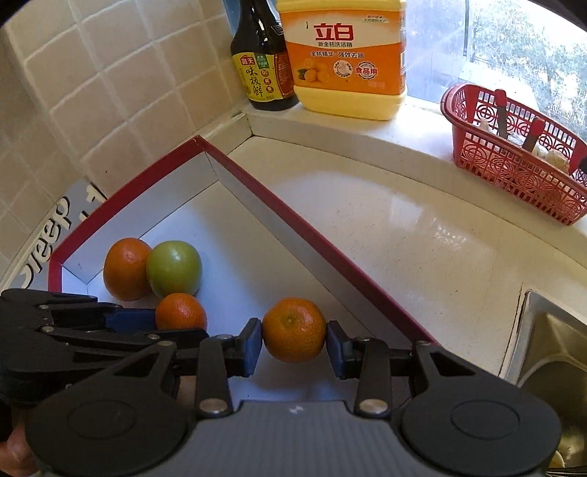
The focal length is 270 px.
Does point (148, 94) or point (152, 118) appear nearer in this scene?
point (148, 94)

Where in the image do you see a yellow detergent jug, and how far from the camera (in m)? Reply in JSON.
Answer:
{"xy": [346, 59], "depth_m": 0.242}

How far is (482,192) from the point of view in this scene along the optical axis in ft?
0.796

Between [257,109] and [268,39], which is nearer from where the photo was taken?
[268,39]

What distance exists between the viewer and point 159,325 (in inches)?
7.24

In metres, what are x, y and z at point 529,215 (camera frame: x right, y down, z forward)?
(0.253, -0.048, 0.214)

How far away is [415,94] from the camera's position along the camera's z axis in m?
0.305

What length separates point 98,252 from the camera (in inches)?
9.98

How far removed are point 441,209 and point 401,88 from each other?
14.8 centimetres

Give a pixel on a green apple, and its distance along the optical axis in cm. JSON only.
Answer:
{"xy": [174, 269], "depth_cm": 19.9}

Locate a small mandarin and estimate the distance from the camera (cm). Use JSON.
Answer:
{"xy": [180, 312], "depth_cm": 18.1}

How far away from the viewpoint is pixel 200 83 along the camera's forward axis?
30.1 cm

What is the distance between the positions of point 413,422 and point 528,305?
0.794 feet

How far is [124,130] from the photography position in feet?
0.830

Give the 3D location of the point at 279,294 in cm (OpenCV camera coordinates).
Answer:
(-1.4, 2.7, 21.3)

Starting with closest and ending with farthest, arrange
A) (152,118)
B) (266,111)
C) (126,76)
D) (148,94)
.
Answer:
1. (126,76)
2. (148,94)
3. (152,118)
4. (266,111)

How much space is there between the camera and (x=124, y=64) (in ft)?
0.674

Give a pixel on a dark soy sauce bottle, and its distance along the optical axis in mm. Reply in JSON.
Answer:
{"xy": [262, 73], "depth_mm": 303}

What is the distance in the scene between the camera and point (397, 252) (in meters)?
0.248

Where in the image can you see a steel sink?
[550,349]

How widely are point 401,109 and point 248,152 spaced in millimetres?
231

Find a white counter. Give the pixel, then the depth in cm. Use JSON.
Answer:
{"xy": [403, 239], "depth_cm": 25.5}

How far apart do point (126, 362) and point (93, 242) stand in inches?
9.83
